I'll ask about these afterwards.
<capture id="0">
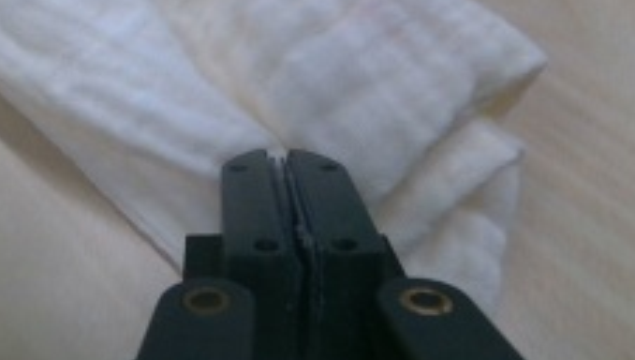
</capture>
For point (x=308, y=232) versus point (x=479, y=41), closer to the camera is point (x=308, y=232).
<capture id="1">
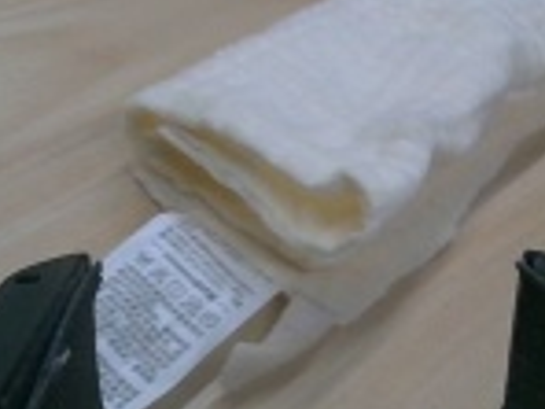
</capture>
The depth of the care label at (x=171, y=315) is 17 centimetres.
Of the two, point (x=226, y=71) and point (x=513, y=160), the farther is point (x=513, y=160).
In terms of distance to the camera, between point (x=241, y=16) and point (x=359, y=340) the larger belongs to point (x=241, y=16).
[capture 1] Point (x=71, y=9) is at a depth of 23 centimetres.
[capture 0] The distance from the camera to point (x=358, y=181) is 10 centimetres.
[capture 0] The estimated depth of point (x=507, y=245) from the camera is 11 centimetres.
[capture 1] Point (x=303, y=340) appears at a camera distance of 18 centimetres.
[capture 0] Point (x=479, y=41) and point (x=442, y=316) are 6 centimetres apart.
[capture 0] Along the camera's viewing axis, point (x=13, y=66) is 11 centimetres out.
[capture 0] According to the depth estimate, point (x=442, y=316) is 7 centimetres from the camera.
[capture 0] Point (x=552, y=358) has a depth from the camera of 11 centimetres.
